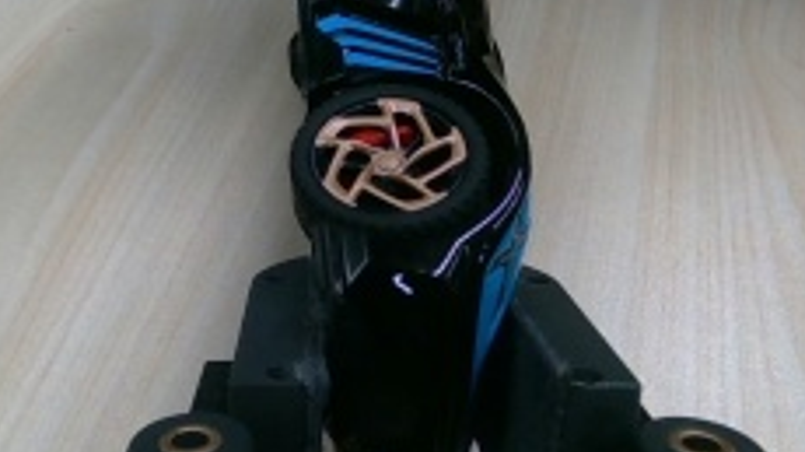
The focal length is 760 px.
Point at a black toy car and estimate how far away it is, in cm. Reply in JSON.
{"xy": [411, 141], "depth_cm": 7.0}
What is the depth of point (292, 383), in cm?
7.3
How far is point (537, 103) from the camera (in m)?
0.18
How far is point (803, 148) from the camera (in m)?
0.17
